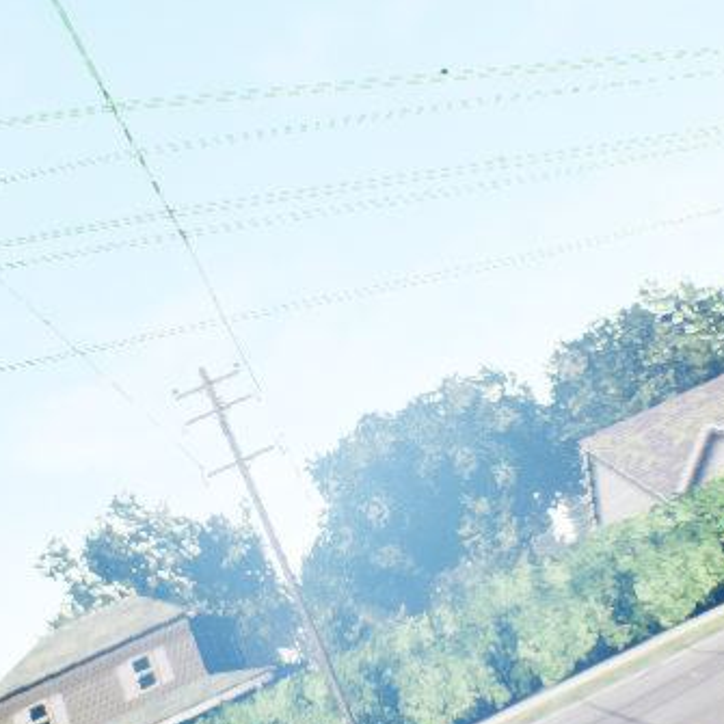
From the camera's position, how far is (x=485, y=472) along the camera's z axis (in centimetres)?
7805

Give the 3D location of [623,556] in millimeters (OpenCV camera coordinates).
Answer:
(7319, 5626, 19209)

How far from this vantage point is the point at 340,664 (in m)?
18.0

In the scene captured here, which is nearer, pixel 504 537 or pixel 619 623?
pixel 619 623

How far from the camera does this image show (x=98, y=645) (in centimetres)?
3019

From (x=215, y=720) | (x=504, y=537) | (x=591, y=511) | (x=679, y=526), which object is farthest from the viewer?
(x=504, y=537)

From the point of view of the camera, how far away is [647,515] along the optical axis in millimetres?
19504

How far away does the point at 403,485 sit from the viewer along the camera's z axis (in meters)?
70.4

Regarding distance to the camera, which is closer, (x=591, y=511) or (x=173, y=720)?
(x=173, y=720)

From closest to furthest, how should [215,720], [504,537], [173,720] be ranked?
1. [215,720]
2. [173,720]
3. [504,537]

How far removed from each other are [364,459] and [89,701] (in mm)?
39686

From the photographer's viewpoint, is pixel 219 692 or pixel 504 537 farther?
pixel 504 537

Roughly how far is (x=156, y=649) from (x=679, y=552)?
22640mm

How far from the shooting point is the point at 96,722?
2872cm

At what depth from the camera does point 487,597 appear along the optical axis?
1883 centimetres

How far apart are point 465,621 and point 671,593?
22.1 ft

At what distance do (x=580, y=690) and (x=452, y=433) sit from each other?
62269mm

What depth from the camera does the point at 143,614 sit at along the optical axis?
3128 cm

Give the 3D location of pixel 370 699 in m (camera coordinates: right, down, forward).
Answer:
(0.21, 9.26, 17.80)

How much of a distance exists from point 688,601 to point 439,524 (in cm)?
5595

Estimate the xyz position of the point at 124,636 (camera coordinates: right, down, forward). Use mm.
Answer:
(-11007, 12819, 30124)

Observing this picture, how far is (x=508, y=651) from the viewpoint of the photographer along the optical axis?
60.2ft

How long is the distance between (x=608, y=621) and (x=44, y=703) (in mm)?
27011
